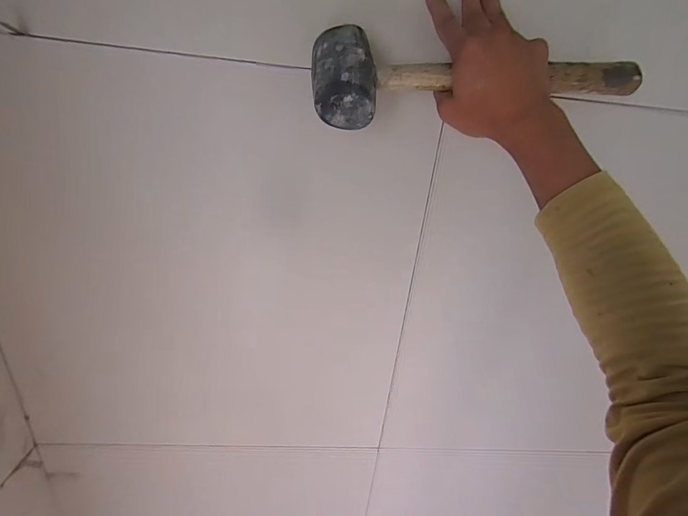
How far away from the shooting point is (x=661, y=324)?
0.789 feet

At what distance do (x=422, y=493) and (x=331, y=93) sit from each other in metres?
0.746

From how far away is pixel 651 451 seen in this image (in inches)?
8.33

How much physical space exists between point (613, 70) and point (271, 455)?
115.5cm

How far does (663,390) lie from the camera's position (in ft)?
0.759

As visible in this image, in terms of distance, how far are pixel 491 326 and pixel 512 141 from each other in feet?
0.940

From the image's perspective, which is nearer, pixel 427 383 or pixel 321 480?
pixel 427 383

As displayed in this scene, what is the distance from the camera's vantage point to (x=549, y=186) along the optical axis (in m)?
0.298

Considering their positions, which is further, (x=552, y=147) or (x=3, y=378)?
(x=3, y=378)

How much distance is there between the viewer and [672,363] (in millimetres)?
234

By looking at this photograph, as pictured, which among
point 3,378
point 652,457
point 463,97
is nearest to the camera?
point 652,457

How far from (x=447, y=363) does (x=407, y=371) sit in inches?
3.14

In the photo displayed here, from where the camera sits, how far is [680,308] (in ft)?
0.782

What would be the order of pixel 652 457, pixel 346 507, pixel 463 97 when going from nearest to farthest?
pixel 652 457 → pixel 463 97 → pixel 346 507

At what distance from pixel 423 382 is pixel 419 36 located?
0.527m

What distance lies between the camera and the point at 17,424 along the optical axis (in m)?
0.528

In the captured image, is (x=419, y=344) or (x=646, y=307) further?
(x=419, y=344)

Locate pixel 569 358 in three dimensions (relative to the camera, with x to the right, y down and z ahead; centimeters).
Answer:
(27.5, 12.3, 41.6)

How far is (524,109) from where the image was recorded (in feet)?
0.998

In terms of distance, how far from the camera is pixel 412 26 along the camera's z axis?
375mm

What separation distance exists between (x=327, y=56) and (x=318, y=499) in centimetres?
117.0

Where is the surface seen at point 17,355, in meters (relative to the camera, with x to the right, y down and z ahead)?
(-0.491, 0.147, 0.513)

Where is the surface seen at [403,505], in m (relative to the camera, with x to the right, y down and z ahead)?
(0.123, 0.513, 0.704)
